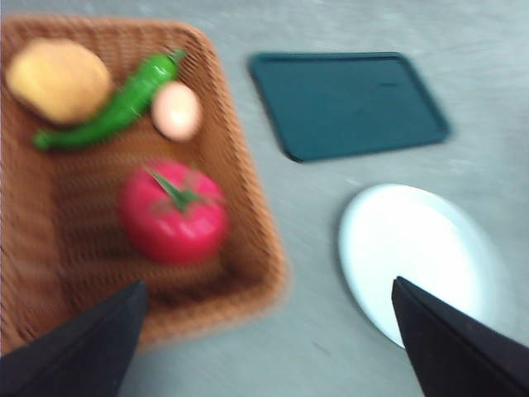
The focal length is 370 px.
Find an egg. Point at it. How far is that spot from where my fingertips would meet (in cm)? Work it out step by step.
Where the fingertips would meet: at (273, 289), depth ≈ 12.3 cm
Egg: at (176, 110), depth ≈ 35.8 cm
Forward = object depth - fingertip depth = 35.8 - 12.3 = 23.5 cm
Right of the fingertips ≈ -9.1 cm
Down from the fingertips ≈ -11.4 cm
Total distance = √(forward² + right² + down²) = √(23.5² + (-9.1)² + (-11.4)²) = 27.7 cm
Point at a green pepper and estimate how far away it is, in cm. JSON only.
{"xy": [115, 107], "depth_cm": 35.4}
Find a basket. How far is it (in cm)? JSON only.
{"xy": [240, 166], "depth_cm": 33.2}
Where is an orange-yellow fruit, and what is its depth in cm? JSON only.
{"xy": [59, 80], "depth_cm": 30.0}
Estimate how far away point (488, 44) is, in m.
0.697
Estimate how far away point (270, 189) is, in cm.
40.4
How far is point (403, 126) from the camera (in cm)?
51.2
